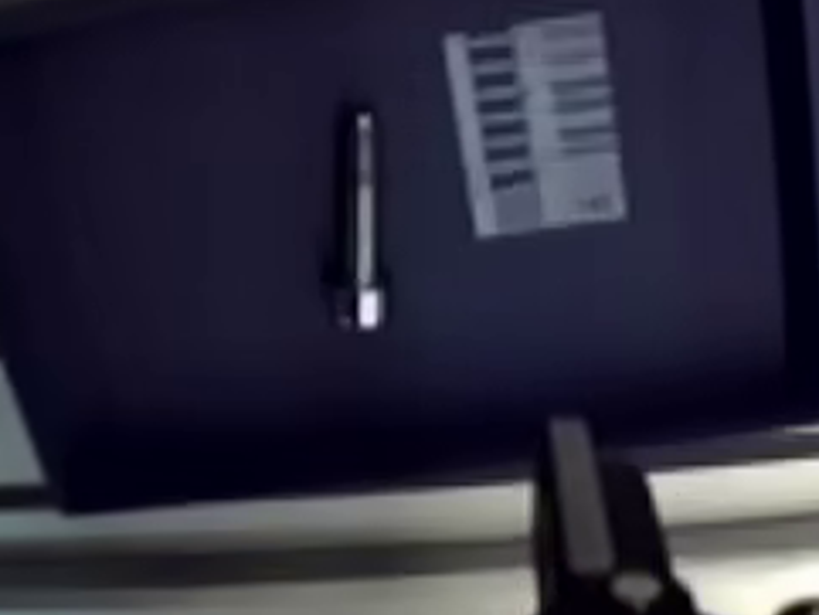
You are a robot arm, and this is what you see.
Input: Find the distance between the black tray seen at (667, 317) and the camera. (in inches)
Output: Somewhere near 12.5 in.
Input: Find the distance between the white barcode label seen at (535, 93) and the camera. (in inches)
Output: Somewhere near 11.6 in.
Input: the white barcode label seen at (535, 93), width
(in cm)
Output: About 3.5 cm.
